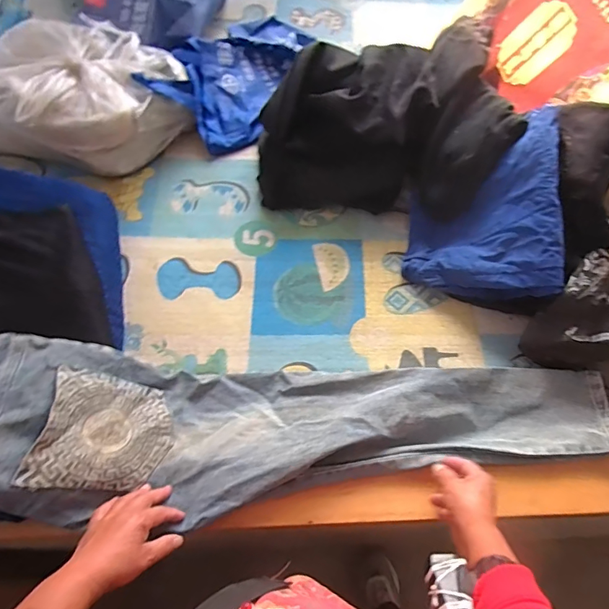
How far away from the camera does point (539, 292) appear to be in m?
0.66

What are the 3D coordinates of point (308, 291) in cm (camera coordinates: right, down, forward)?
(1.5, -1.8, 82.5)

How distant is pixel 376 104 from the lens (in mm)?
848

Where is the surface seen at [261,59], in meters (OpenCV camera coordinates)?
(-0.085, -0.564, 1.140)

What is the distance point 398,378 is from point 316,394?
0.415 feet

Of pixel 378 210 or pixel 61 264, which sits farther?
pixel 378 210

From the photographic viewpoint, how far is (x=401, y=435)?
62.4 cm

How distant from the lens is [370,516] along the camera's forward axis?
1.957ft

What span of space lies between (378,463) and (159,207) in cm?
65.6

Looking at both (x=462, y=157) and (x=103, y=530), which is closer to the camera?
(x=103, y=530)

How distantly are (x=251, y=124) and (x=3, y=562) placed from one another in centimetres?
89.0

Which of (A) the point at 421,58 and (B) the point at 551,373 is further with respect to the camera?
(A) the point at 421,58

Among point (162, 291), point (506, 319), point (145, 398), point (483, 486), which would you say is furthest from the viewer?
point (162, 291)

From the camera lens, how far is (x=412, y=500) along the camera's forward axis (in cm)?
59.4

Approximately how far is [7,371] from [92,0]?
1.06m

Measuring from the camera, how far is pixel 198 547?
3.368 feet

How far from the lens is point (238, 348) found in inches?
30.57

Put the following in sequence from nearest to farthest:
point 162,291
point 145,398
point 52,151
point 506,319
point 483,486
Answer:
point 483,486 → point 145,398 → point 506,319 → point 162,291 → point 52,151

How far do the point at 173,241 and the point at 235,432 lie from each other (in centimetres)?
40.8

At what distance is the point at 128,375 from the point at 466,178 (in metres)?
0.63

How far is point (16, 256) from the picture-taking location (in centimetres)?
74.5

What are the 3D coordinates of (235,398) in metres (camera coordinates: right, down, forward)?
(-0.099, 0.151, 0.710)

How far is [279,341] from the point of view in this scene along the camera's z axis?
77.8 centimetres
